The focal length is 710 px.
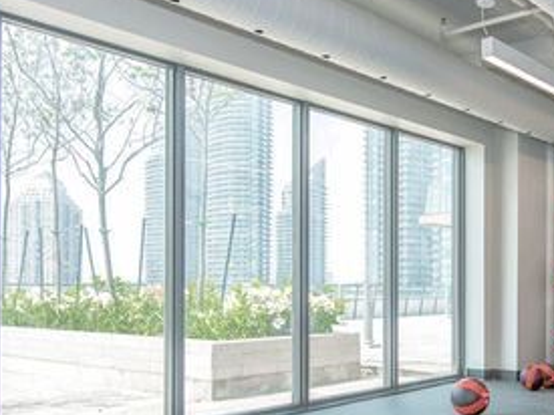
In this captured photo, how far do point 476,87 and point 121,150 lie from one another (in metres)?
2.71

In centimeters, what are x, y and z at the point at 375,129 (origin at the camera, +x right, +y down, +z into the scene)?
(96, -73, 684)

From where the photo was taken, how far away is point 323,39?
4.45 m

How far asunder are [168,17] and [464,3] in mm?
2114

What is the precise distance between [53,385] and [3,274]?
30.7 inches

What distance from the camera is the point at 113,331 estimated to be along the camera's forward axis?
5.09 m

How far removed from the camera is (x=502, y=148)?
7.45 metres

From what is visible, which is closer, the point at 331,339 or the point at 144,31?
the point at 144,31

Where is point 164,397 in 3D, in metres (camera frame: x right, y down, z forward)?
(-0.76, 1.35, 5.19)

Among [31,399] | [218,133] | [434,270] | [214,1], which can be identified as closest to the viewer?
[214,1]

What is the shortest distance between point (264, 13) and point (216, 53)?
955mm

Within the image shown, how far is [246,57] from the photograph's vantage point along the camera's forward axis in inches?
206

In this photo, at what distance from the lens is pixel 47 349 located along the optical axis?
4770 mm

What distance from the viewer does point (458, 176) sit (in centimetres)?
752

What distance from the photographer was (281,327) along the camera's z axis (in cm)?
595

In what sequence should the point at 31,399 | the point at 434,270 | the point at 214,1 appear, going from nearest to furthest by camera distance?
1. the point at 214,1
2. the point at 31,399
3. the point at 434,270

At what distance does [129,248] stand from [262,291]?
3.80 ft

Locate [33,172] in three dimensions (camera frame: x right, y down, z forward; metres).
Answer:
(-1.42, -0.19, 4.82)

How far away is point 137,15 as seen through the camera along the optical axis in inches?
185

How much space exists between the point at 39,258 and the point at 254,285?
1.62 m

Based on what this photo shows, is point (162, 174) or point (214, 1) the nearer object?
point (214, 1)

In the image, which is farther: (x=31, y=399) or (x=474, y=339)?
(x=474, y=339)

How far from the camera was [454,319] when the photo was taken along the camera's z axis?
7.43m
